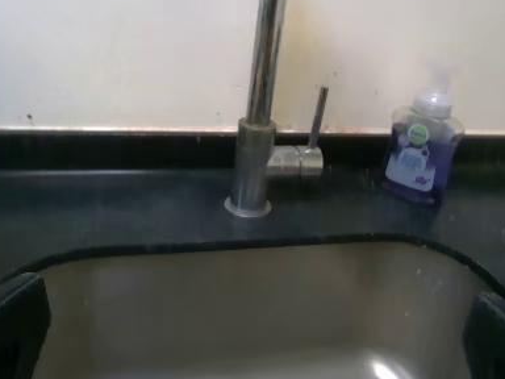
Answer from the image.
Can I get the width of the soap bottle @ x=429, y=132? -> approximately 7.4 cm
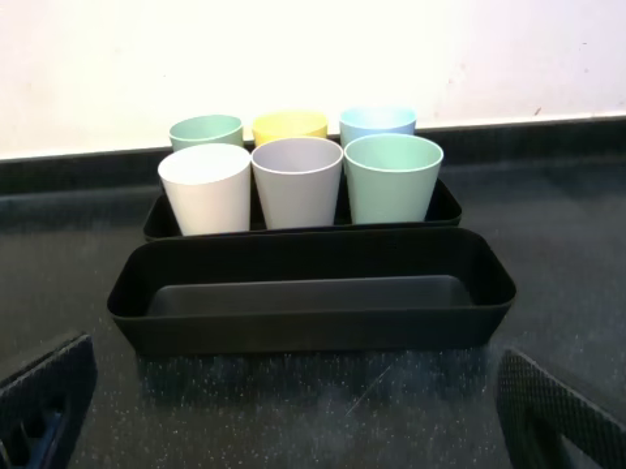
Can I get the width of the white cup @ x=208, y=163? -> approximately 6.5 cm
